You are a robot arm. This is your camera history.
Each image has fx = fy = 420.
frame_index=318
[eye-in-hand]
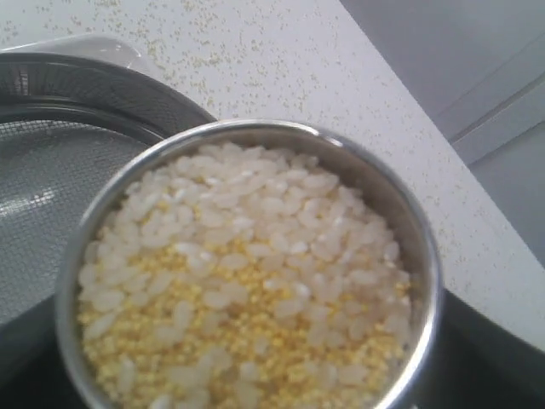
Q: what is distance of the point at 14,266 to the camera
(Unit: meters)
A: 0.212 metres
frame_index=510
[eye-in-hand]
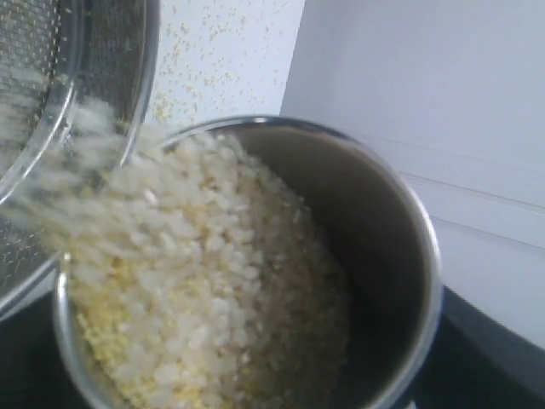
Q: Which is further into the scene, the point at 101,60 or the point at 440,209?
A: the point at 440,209
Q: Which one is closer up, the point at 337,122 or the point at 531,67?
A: the point at 531,67
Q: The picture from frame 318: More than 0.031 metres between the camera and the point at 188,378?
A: yes
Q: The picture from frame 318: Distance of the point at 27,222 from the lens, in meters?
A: 0.223 metres
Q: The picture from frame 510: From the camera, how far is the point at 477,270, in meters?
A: 0.872 metres
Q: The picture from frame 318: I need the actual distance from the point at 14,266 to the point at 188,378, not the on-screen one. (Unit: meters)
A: 0.187 metres
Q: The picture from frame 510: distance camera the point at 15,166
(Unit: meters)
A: 0.188 metres
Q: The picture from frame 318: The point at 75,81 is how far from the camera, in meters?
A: 0.238 metres
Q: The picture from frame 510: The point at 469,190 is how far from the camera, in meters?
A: 0.875 metres
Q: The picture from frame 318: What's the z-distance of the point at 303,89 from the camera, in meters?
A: 0.388 metres
